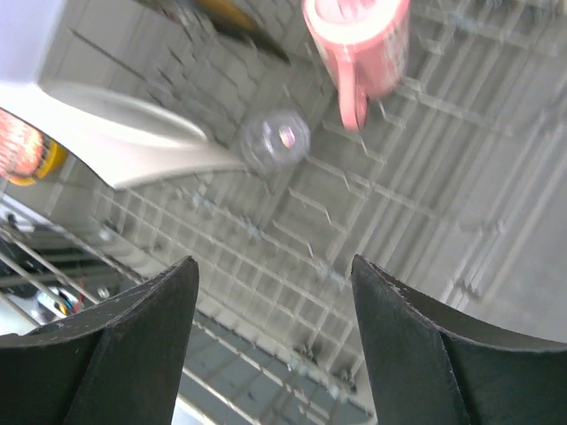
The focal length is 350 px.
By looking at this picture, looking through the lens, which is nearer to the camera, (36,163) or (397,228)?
(397,228)

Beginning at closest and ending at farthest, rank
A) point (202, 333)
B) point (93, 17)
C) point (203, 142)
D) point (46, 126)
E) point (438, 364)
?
1. point (438, 364)
2. point (46, 126)
3. point (203, 142)
4. point (202, 333)
5. point (93, 17)

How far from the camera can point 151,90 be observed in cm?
53.0

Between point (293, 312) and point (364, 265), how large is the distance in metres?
0.321

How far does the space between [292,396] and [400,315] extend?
39.1 centimetres

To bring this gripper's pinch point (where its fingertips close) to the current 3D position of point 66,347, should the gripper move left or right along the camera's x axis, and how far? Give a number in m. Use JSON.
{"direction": "left", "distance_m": 0.033}

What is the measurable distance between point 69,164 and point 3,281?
205mm

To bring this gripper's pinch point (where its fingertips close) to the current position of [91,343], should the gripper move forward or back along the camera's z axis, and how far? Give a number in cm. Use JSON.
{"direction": "back", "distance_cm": 8.5}

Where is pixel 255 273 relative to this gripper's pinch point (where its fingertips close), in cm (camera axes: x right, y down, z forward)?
(-3.3, 5.5, 30.4)

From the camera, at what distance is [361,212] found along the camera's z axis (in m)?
0.420

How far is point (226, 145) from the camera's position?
0.471 meters

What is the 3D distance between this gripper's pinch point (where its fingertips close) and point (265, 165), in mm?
228

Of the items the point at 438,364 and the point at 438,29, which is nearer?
the point at 438,364

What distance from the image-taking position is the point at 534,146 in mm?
368

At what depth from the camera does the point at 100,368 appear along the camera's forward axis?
2.64 inches

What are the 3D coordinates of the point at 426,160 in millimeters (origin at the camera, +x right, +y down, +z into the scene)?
(166, -63, 401)

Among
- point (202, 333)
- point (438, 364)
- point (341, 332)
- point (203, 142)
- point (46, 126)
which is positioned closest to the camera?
point (438, 364)

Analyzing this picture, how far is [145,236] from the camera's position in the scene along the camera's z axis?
19.87 inches

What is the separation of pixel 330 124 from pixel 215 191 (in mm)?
177

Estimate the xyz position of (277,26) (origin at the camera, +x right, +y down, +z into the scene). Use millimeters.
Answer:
(-8, -256, 466)

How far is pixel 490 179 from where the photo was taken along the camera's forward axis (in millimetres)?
380

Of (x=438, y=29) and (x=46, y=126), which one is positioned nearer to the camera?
(x=46, y=126)

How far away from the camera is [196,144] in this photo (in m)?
0.339

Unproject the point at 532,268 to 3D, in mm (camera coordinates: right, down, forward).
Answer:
(263, 56, 362)

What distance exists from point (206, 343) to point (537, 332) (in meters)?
0.387

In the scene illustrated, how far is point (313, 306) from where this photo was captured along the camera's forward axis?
42.7 cm

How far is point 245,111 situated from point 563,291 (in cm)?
41.9
